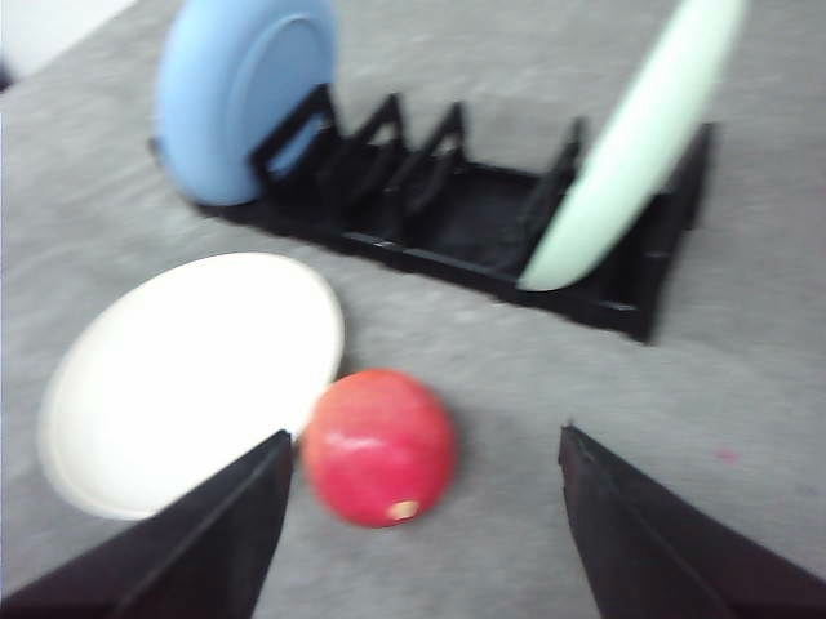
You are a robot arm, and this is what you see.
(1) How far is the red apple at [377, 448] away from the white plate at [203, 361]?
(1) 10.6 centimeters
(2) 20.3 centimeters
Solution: (2) 20.3 centimeters
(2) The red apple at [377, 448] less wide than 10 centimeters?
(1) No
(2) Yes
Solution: (2) Yes
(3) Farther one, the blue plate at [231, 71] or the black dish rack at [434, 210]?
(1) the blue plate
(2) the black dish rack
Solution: (2) the black dish rack
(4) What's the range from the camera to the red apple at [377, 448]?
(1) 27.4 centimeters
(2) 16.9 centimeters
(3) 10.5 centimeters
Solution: (1) 27.4 centimeters
